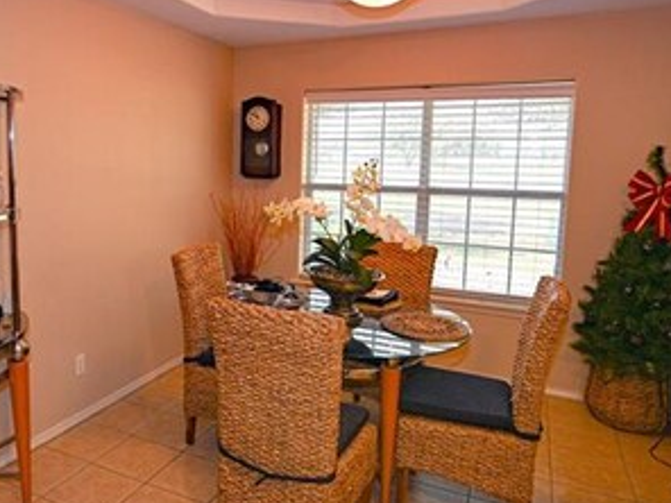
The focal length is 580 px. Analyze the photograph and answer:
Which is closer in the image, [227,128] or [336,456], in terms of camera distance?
[336,456]

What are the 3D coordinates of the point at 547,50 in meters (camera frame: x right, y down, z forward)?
(1.23, -1.24, 3.85)

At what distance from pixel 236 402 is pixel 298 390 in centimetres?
25

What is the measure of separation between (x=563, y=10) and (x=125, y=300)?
3099 mm

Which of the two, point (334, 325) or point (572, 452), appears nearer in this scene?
point (334, 325)

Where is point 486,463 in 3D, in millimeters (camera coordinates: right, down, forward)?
(539, 814, 2475)

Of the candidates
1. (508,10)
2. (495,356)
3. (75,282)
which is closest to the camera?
(75,282)

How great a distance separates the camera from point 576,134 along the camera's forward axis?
390cm

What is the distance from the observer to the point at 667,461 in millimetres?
3417

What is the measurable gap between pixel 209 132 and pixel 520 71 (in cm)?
211

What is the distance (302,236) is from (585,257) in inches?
72.8

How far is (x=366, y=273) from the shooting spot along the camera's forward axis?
278 cm

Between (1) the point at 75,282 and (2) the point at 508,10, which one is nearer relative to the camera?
(1) the point at 75,282

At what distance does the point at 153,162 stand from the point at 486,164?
2221 mm

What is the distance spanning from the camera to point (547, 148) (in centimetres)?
402

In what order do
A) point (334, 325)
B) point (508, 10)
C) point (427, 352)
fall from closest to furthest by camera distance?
point (334, 325) → point (427, 352) → point (508, 10)

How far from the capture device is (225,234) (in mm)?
4505

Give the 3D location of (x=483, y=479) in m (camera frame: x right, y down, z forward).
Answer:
(0.53, 0.88, 2.49)

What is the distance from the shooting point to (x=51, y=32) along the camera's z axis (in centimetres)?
259

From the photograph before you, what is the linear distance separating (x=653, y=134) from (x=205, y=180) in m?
2.81

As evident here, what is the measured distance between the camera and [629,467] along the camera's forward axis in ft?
10.9

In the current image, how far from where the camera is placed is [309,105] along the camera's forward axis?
173 inches

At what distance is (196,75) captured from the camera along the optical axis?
13.0 feet
